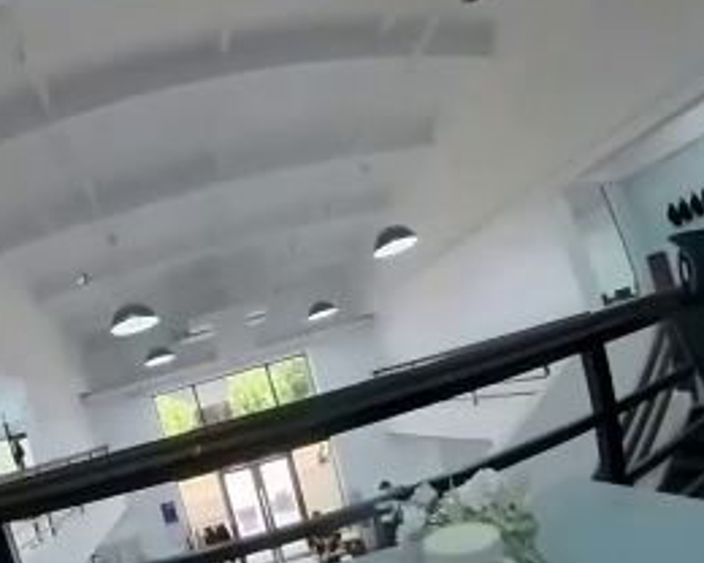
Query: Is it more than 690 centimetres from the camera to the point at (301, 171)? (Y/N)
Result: N
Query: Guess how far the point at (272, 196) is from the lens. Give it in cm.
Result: ~546.3 centimetres
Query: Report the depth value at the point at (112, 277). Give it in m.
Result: ~5.058 metres
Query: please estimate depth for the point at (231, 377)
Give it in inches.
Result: ~256.3 inches
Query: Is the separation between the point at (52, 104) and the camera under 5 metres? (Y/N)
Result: Y
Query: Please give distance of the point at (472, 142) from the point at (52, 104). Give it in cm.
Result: ~451.8 centimetres
